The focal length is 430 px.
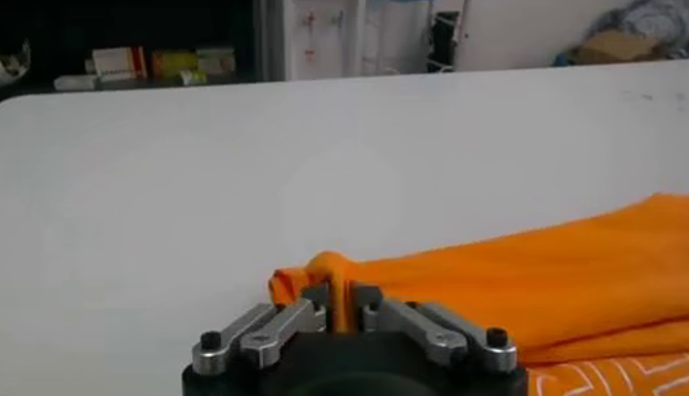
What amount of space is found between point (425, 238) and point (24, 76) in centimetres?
176.7

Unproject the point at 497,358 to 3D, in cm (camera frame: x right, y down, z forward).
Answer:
(5.5, 5.8, 16.0)

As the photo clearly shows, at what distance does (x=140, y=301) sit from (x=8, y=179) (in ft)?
0.720

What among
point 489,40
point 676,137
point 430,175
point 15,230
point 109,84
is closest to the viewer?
point 15,230

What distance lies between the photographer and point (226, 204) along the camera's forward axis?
0.357 meters

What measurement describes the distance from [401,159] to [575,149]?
197 mm

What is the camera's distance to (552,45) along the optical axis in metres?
2.307

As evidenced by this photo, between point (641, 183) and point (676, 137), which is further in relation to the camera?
point (676, 137)

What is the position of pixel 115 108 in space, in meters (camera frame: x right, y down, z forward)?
(-0.283, -0.110, 0.512)

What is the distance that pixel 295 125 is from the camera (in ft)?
1.619

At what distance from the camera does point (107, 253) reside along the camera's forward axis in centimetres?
29.8

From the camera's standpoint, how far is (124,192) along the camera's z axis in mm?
361

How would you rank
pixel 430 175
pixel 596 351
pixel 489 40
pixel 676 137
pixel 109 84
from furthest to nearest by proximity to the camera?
pixel 489 40 → pixel 109 84 → pixel 676 137 → pixel 430 175 → pixel 596 351

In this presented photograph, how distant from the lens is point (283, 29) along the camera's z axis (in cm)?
145.6

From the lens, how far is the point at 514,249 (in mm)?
304

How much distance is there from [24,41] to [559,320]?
76.01 inches

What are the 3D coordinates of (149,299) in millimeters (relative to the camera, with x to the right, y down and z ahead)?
(-123, 64, 266)

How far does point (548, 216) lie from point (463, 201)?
0.069 meters

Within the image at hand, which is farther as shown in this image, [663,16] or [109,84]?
[663,16]

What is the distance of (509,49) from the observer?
2.236m

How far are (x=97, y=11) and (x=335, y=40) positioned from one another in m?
0.900

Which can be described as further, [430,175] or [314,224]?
[430,175]

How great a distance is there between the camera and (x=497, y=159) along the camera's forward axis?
1.474 ft
